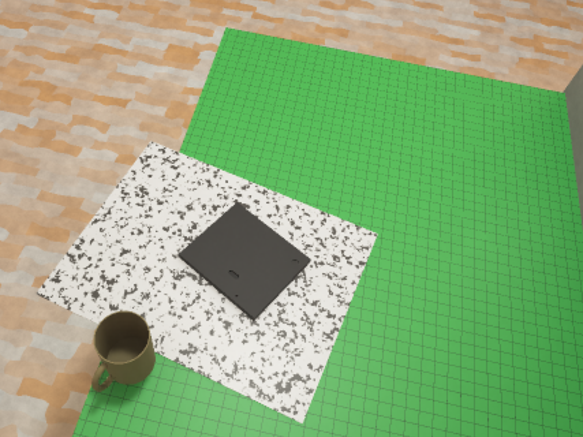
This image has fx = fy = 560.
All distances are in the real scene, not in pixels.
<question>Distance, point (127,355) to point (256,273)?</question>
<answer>Approximately 258 mm.</answer>
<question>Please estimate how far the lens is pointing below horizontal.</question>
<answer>Approximately 57 degrees.</answer>
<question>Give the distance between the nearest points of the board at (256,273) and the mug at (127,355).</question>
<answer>Approximately 147 mm.</answer>
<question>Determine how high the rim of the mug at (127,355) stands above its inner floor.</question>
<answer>Approximately 104 mm.</answer>
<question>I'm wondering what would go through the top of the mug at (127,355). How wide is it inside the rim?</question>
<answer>Approximately 78 mm.</answer>
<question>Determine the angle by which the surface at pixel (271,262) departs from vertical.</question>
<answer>Approximately 90 degrees.</answer>
